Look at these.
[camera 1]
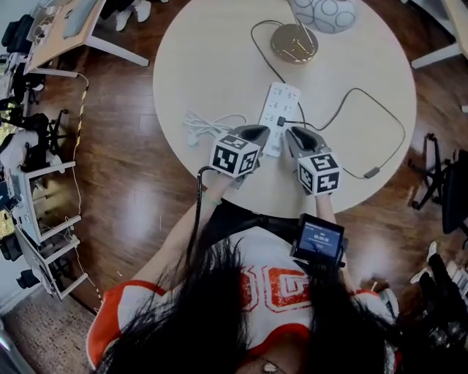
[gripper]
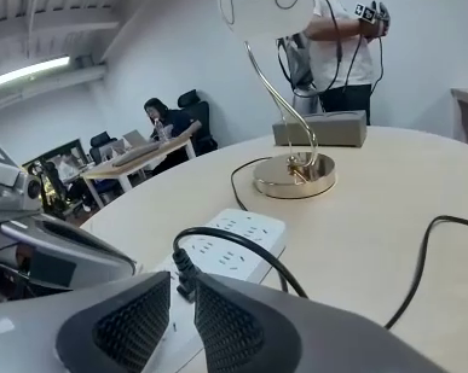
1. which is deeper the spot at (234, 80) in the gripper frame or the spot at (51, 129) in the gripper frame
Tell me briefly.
The spot at (51, 129) in the gripper frame is deeper.
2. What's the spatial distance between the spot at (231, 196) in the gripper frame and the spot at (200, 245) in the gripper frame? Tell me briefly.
Approximately 15.7 centimeters.
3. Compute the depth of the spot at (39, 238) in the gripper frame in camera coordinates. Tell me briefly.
7.0 centimeters or so.
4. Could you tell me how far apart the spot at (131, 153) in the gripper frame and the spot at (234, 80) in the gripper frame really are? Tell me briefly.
Estimated: 119.7 centimeters.
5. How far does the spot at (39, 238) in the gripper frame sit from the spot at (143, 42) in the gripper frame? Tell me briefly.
Estimated: 271.8 centimeters.
